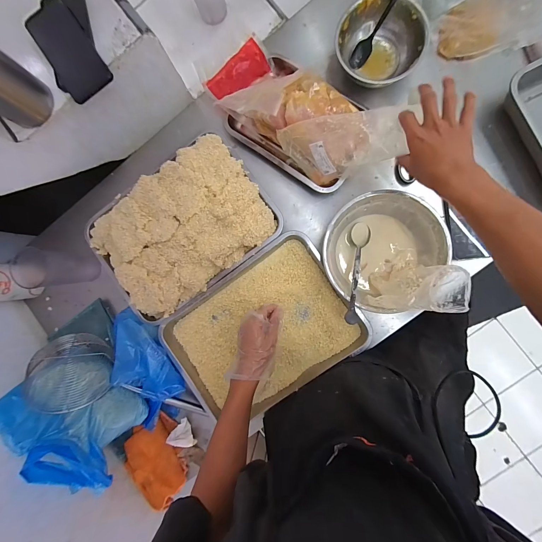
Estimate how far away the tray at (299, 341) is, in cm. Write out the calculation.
Edge pixels: (188, 385), (333, 287)
True size ≈ 38.1 cm
Apparent size = √((333 - 188)² + (385 - 287)²) = 175 px
Focal length ≈ 270 px
Depth = focal length × true size / apparent size = 270 × 38.1 / 175 = 58.8 cm
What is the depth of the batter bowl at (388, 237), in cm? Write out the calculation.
Edge pixels: (336, 287), (428, 206)
True size ≈ 25.7 cm
Apparent size = √((428 - 336)² + (287 - 206)²) = 123 px
Depth = focal length × true size / apparent size = 270 × 25.7 / 123 = 56.4 cm
